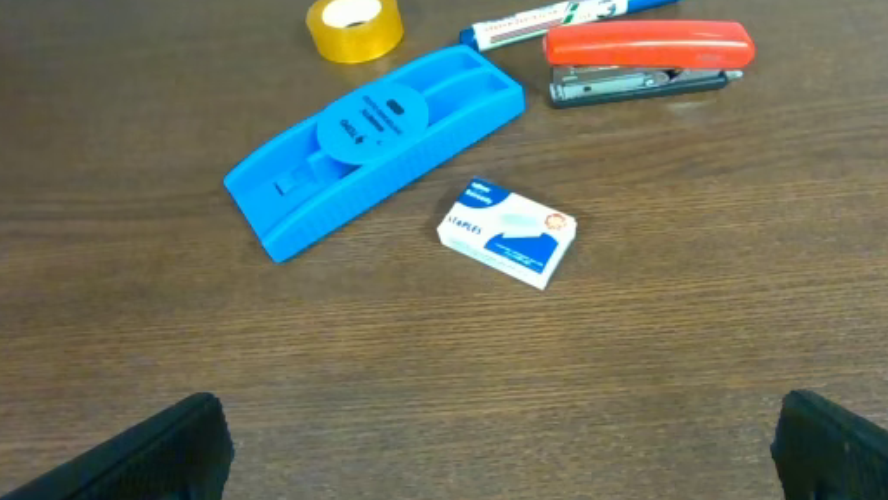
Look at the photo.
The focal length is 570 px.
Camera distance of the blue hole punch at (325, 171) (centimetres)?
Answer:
Roughly 25.6 cm.
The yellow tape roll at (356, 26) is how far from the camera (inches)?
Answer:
Roughly 12.7 in.
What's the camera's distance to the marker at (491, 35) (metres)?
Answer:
Roughly 0.319 m.
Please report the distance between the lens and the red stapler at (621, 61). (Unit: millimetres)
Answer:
Roughly 273 mm.
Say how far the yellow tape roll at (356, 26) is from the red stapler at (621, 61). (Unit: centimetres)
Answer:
Roughly 15.4 cm.
